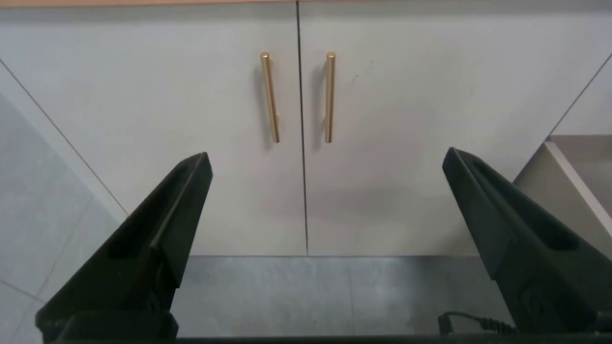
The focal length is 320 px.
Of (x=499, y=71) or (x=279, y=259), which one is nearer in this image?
(x=499, y=71)

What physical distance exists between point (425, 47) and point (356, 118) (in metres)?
0.13

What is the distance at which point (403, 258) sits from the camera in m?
0.89

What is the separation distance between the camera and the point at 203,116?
0.46 metres

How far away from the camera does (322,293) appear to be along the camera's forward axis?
840 mm

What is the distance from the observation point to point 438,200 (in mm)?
624

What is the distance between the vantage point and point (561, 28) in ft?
1.20

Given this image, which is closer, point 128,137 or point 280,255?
point 128,137

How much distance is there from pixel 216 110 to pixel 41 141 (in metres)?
0.27

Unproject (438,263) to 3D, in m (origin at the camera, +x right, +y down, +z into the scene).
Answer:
(0.371, 0.255, 0.881)

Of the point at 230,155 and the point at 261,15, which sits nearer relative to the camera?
the point at 261,15

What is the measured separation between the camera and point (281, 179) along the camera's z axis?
582mm

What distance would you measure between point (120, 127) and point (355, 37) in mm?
360

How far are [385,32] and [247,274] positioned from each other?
27.94 inches

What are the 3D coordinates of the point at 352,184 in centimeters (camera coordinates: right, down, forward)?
(8.8, 2.2, 59.7)

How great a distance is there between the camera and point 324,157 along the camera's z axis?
54.0cm

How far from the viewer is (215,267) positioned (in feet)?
2.87

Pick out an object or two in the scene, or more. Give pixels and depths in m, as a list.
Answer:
- cabinet doors [306,123]: 0.483 m
